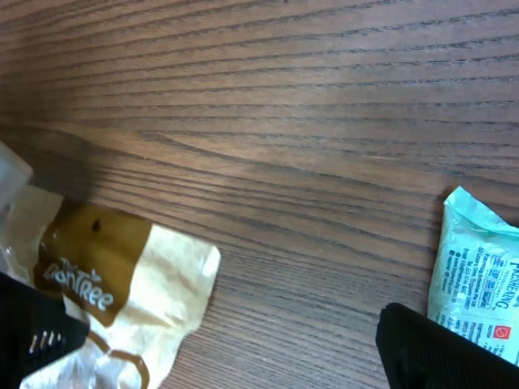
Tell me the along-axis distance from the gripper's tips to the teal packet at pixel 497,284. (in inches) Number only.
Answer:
1.2
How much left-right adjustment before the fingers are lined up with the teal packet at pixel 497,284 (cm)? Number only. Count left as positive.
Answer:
-10.5
